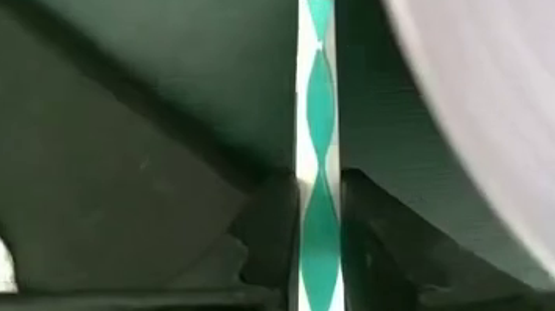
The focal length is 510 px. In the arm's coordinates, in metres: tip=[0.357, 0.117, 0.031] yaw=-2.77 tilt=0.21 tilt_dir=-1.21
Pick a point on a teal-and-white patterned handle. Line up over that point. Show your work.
Teal-and-white patterned handle: pixel (318, 158)
Where the gripper would land: (314, 161)
Offset right in the picture: about -0.003 m
Offset up in the picture: about 0.012 m
Picture right, in the arm's axes = (cos(yaw), sin(yaw)) = (cos(-2.77), sin(-2.77)) = (-0.932, -0.363)
Picture up, in the arm's axes = (-sin(yaw), cos(yaw)) = (0.363, -0.932)
Move = offset right * picture right + offset up * picture up = -0.003 * (-0.932, -0.363) + 0.012 * (0.363, -0.932) = (0.007, -0.010) m
Goal = tip + move = (0.357, 0.117) + (0.007, -0.010) = (0.364, 0.107) m
Distance to move = sqrt(0.007^2 + (-0.010)^2) = 0.012 m
Already lined up (within 0.02 m)? 0.012 < 0.02, so yes
